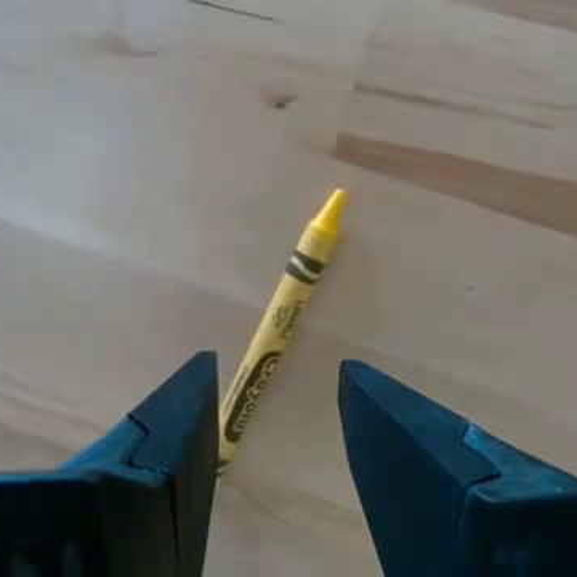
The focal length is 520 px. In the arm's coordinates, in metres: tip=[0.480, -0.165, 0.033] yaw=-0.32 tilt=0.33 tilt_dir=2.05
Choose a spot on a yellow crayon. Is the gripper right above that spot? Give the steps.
Yellow crayon: pixel (314, 249)
Spot straight below the gripper: (311, 340)
Offset right in the picture ≈ 0.000 m
Offset up in the picture ≈ 0.024 m
Picture right, in the arm's axes = (cos(yaw), sin(yaw)) = (cos(-0.32), sin(-0.32)) = (0.949, -0.315)
Picture up, in the arm's axes = (-sin(yaw), cos(yaw)) = (0.315, 0.949)
Move = offset right * picture right + offset up * picture up = 0.000 * (0.949, -0.315) + 0.024 * (0.315, 0.949) = (0.008, 0.023) m
Target = tip + move = (0.480, -0.165) + (0.008, 0.023) = (0.488, -0.142) m
Distance to move = sqrt(0.008^2 + 0.023^2) = 0.024 m
Lined up (within 0.02 m)? 0.024 >= 0.02, so no
